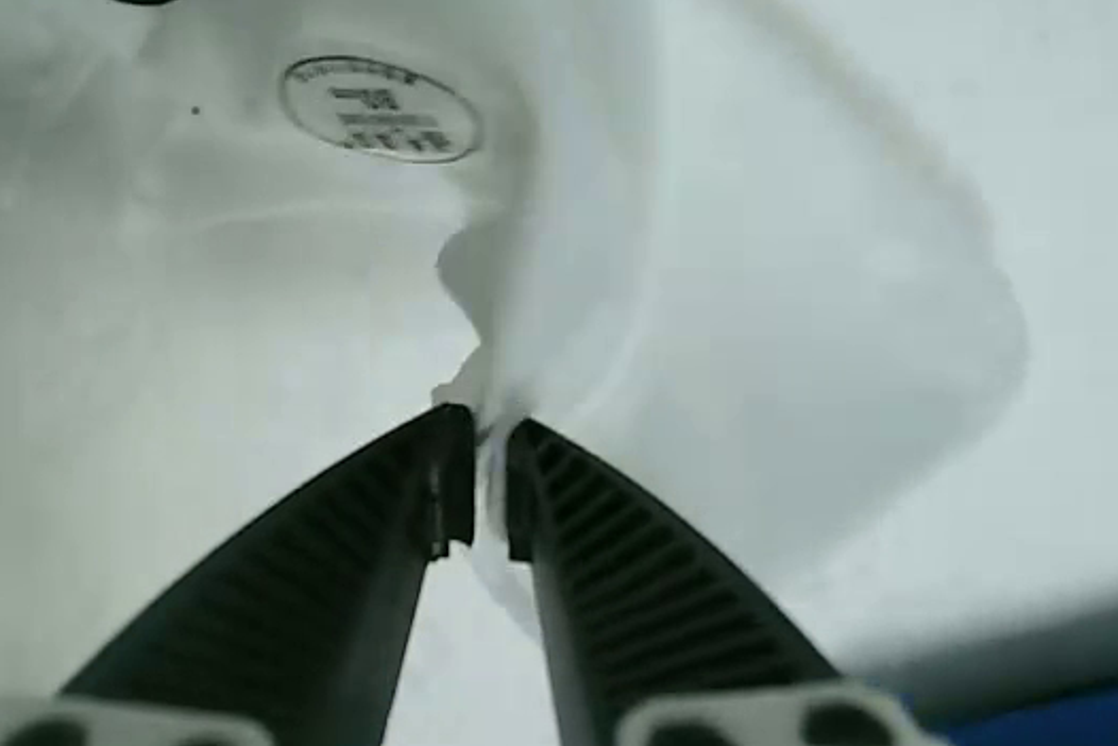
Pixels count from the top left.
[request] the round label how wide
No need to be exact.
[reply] 17 millimeters
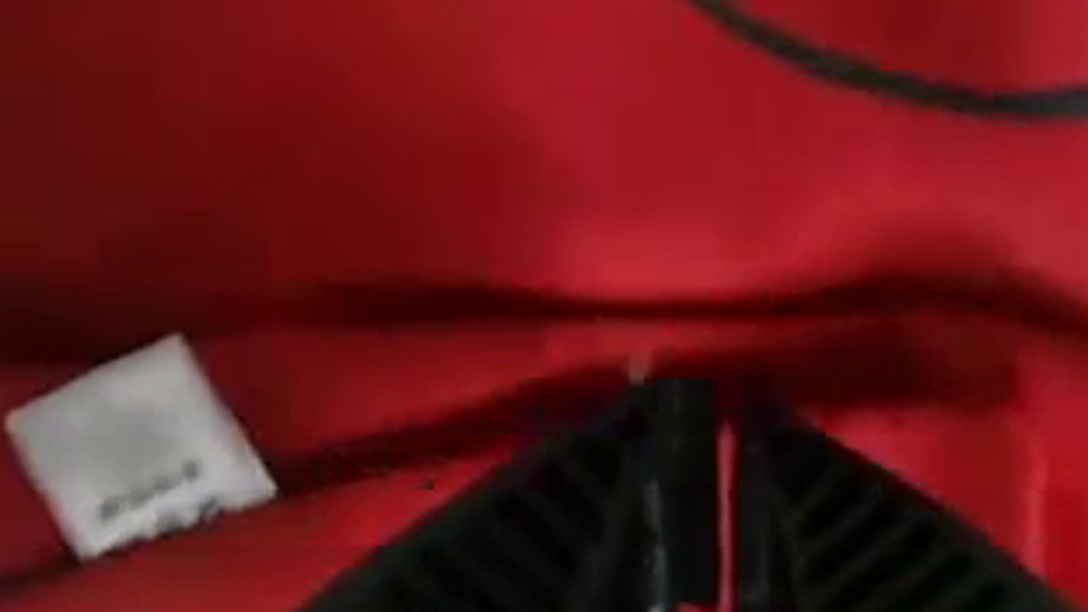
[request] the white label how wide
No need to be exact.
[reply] 18 millimeters
